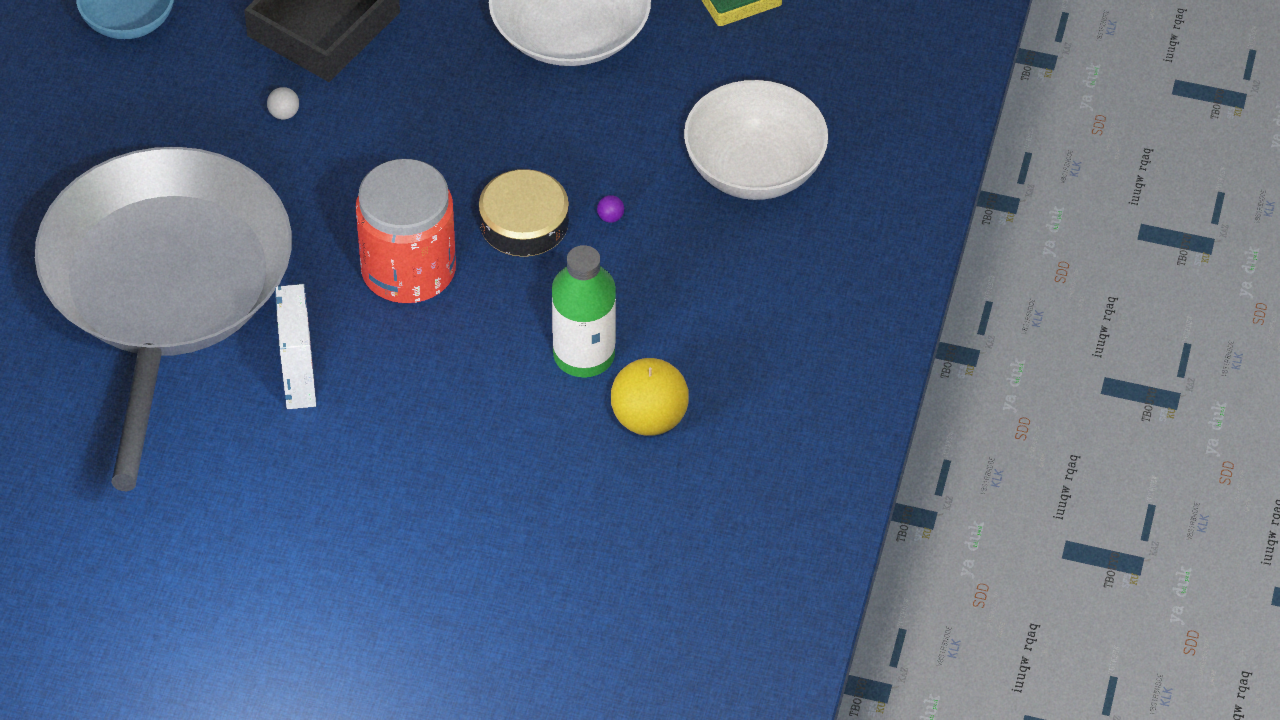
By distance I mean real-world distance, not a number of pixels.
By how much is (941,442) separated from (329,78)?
104.9 centimetres

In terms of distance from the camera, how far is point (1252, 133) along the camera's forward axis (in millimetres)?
4681

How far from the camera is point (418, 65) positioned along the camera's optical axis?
3.687m

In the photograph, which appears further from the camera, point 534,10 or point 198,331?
point 534,10

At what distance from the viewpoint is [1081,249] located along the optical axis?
456.8 centimetres

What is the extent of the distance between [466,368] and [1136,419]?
1.212 meters

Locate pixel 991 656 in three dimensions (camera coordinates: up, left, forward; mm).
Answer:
(-335, -397, 4215)

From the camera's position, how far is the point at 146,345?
342.1 centimetres

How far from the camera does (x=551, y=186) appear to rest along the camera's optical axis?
355.0cm

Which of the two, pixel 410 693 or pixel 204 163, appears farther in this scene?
pixel 204 163

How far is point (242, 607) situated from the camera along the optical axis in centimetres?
330.4

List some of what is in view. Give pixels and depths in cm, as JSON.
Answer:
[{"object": "bottle", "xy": [583, 315], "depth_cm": 338.3}, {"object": "pan", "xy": [161, 262], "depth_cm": 353.1}]

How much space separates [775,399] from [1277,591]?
104.9 centimetres

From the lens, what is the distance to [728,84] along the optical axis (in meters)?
3.609

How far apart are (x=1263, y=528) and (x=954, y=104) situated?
899 mm

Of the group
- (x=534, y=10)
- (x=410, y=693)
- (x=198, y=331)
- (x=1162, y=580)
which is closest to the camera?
(x=410, y=693)

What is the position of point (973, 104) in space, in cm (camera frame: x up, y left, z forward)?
(25.1, -32.7, 366.2)

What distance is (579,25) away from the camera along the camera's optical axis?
3714mm
